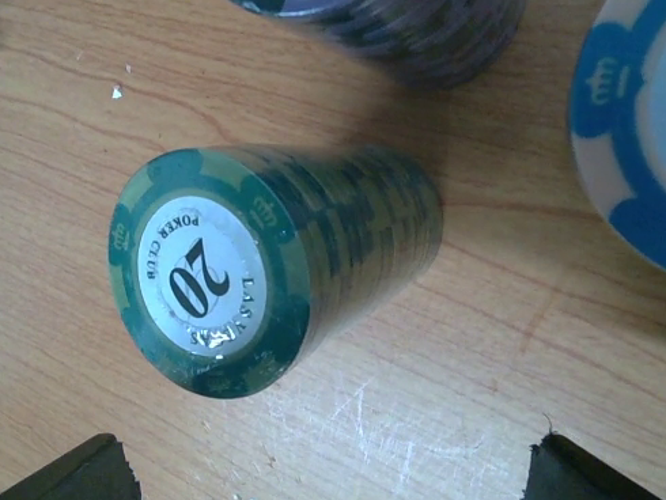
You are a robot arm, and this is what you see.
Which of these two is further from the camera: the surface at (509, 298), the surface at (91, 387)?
the surface at (91, 387)
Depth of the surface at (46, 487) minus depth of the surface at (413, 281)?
-7.2 cm
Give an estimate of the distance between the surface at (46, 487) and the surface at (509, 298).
10.3 cm
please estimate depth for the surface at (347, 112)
14.0 cm
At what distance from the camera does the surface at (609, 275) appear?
11.9 cm
